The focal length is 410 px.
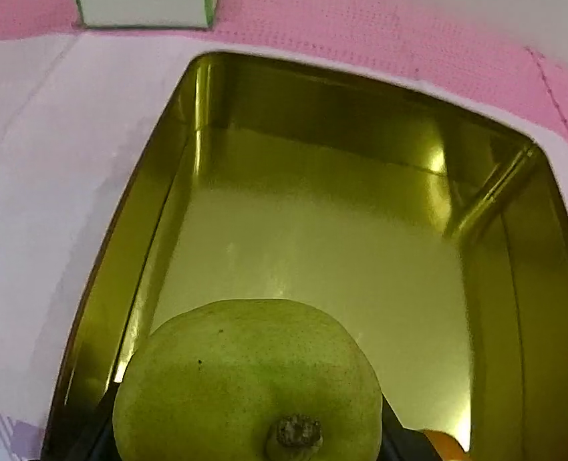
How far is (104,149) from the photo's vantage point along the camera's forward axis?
0.190 meters

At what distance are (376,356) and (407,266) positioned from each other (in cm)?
4.6

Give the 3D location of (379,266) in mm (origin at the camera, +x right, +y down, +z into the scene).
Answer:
(42, 15, 177)

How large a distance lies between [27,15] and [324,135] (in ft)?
0.904

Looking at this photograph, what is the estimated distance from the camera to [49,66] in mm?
225

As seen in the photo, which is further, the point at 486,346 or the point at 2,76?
the point at 2,76

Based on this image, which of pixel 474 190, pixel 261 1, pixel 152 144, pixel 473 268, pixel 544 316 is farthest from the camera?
pixel 261 1

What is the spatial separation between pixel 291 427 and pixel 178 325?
0.033m

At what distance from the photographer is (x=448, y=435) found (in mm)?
120

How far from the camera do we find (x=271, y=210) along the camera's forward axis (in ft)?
0.603

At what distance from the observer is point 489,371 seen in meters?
0.159

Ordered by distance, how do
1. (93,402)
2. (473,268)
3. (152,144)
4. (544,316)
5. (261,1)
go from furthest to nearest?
(261,1)
(473,268)
(544,316)
(152,144)
(93,402)

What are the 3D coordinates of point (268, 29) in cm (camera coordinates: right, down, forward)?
(-0.8, -14.8, 27.6)

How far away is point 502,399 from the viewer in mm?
152

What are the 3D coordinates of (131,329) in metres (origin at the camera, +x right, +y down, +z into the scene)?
(-0.056, 0.036, 0.141)

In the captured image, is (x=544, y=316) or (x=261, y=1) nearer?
(x=544, y=316)

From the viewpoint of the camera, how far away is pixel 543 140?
0.267 metres

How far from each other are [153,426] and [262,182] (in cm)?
13.6

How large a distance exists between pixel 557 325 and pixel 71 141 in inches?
9.70

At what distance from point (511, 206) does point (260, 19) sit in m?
0.216

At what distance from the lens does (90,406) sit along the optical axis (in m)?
0.103

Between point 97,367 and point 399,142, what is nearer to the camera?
point 97,367

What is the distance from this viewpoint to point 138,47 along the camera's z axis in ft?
0.799
